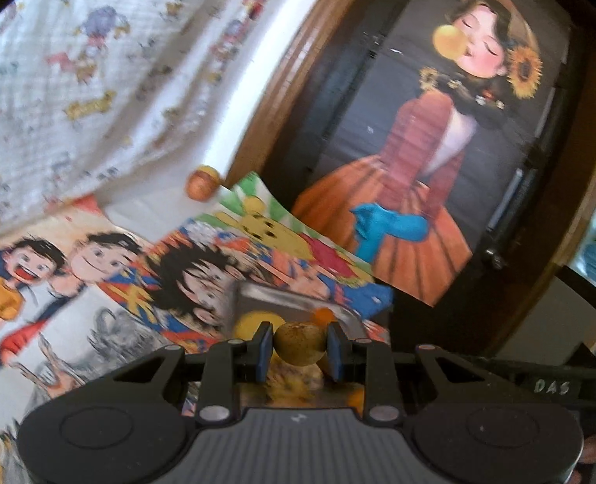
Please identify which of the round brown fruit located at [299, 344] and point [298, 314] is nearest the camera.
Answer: round brown fruit located at [299, 344]
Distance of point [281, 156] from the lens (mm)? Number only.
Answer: 863
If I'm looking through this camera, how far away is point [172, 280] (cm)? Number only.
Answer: 32.5
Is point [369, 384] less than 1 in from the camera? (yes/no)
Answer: no
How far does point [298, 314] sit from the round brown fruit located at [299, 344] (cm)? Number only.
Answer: 24.9
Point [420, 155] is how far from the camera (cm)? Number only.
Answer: 79.8
